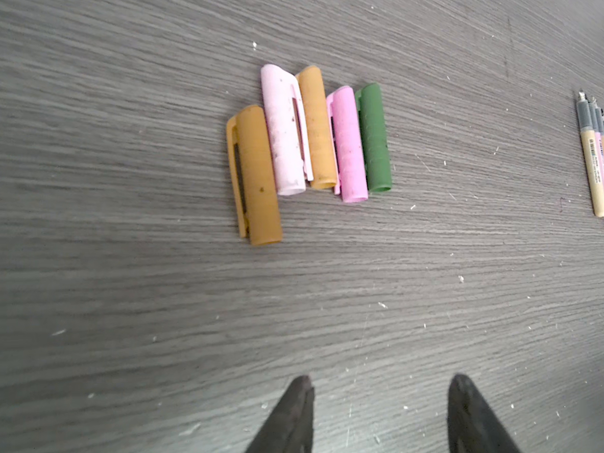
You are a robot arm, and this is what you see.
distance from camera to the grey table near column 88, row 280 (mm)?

approximately 141 millimetres

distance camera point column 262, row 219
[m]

approximately 0.154 metres

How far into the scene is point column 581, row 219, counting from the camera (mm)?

approximately 265 millimetres

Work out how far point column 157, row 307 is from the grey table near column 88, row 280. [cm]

approximately 2.3 centimetres

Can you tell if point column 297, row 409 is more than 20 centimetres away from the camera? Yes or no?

no

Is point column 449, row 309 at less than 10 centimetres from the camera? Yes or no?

no

